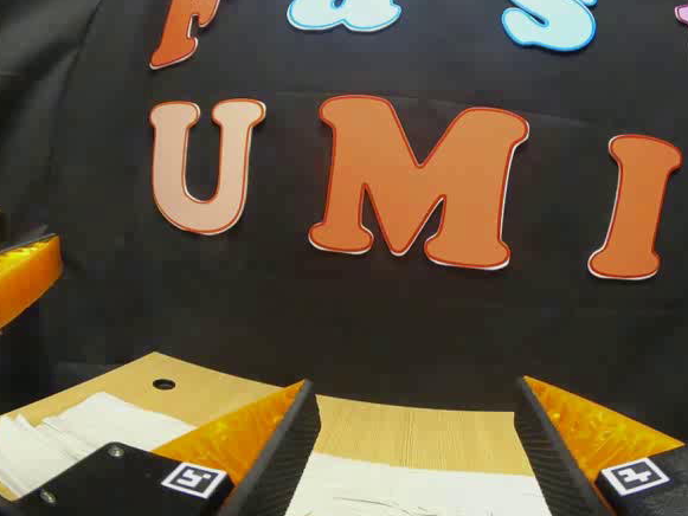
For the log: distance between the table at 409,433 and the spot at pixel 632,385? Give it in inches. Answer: The distance is about 20.6 in.
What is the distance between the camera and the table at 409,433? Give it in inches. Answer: Maybe 24.5 in.
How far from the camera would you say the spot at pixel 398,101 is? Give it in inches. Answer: Approximately 22.0 in.
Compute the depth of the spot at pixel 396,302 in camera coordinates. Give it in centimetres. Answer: It's about 66.4 cm away.
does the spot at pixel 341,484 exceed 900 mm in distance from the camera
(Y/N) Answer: N
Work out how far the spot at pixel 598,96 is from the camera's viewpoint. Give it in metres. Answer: 0.489 m, roughly.
